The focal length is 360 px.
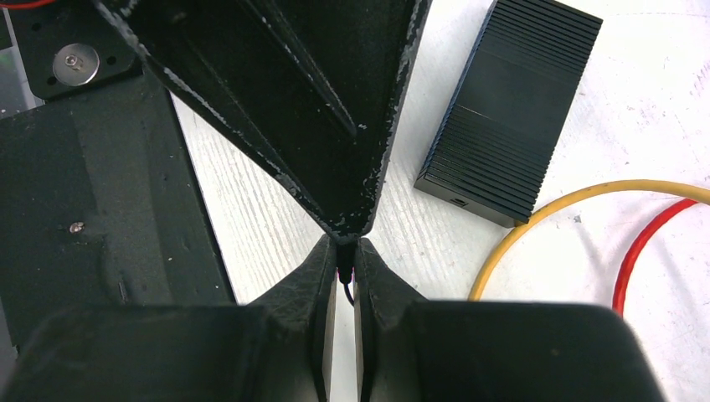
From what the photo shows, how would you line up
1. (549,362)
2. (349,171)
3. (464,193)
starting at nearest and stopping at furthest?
(549,362) < (349,171) < (464,193)

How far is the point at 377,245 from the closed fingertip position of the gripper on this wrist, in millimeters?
83

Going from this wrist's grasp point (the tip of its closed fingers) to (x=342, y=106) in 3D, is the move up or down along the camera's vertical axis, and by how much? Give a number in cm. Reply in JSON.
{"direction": "up", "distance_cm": 4.1}

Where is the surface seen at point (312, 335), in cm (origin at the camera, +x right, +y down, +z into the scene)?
(-0.7, 2.4, 6.4)

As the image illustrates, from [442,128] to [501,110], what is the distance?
0.04m

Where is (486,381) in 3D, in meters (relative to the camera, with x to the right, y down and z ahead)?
(0.011, 0.015, 0.030)

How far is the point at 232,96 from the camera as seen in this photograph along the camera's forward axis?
0.277 ft

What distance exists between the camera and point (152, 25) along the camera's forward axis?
7.0 cm

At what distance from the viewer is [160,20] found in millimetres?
71

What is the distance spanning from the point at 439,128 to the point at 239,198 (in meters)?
0.13

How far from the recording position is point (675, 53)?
24.8cm

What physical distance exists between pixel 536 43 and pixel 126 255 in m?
0.29

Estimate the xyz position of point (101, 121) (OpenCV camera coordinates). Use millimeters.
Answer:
(-166, -53, 238)

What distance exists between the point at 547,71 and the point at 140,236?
272 mm

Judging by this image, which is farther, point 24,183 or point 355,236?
point 24,183

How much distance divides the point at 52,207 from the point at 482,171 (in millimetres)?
268

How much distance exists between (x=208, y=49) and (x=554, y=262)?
0.756 feet

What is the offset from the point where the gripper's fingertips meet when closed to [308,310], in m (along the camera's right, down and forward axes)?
(-0.006, 0.004, -0.074)

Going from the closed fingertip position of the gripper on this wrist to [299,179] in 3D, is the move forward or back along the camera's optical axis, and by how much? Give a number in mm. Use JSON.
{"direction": "back", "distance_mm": 50}

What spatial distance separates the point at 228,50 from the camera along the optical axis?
80 mm

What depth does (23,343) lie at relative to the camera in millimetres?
218

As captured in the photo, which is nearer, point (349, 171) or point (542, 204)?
point (349, 171)

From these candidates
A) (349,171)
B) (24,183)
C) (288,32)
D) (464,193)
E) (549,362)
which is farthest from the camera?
(24,183)

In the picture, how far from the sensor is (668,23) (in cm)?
25.1

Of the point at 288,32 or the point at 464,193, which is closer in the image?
the point at 288,32

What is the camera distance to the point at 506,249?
8.77 inches

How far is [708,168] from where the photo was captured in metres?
0.24
